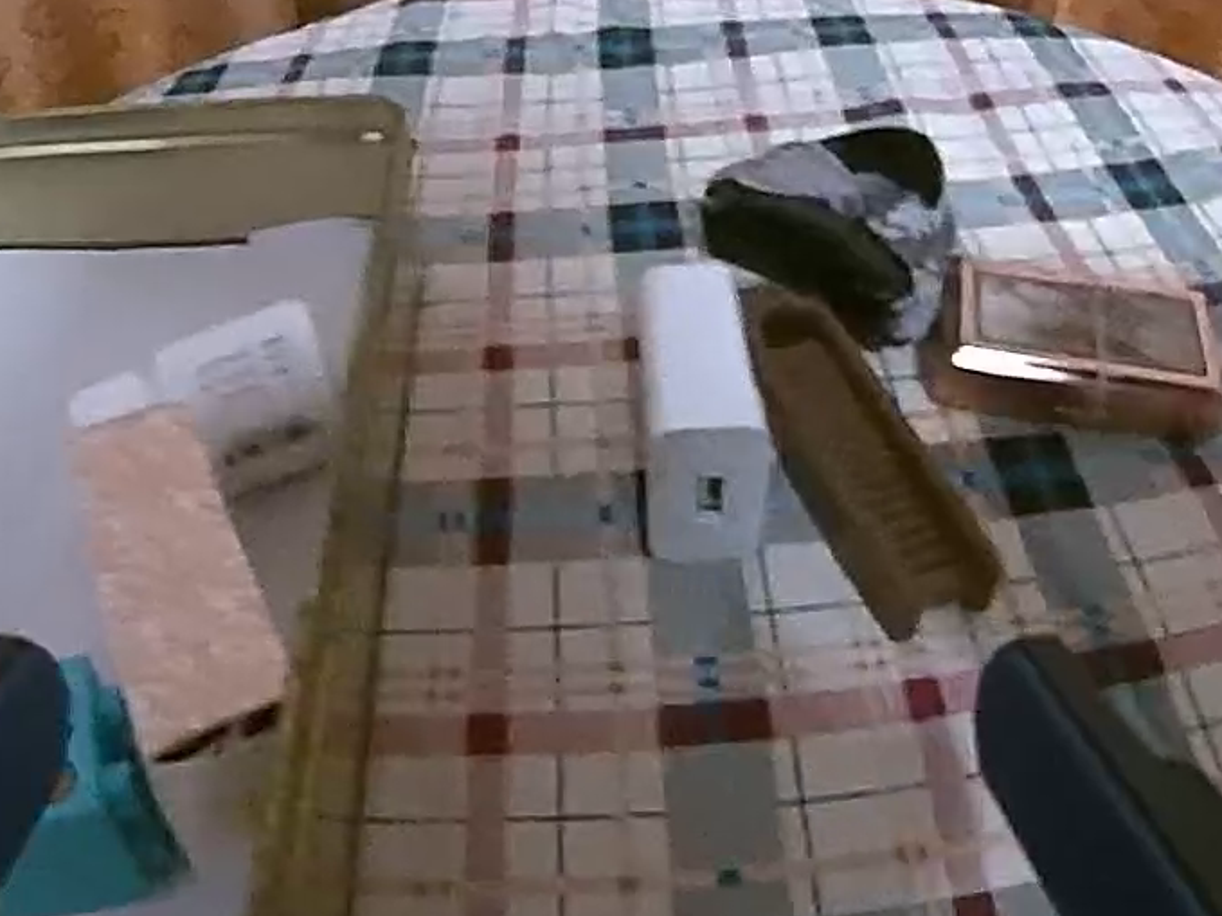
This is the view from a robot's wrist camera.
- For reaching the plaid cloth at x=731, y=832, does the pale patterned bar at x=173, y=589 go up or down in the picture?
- Down
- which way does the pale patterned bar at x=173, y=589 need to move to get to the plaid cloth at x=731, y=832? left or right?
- Right
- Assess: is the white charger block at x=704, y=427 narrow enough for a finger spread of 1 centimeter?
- No
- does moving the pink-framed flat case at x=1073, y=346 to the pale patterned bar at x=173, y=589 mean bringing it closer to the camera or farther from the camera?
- Closer
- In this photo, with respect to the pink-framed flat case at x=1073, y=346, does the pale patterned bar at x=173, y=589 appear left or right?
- Left
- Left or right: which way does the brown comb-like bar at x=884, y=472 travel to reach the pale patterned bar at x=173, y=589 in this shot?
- Left
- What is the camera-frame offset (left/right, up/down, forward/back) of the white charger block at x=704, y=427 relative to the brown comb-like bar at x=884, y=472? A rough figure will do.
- Left 4 centimeters, then up 1 centimeter, then back 2 centimeters
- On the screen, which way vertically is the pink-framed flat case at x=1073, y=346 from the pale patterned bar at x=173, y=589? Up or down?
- Up
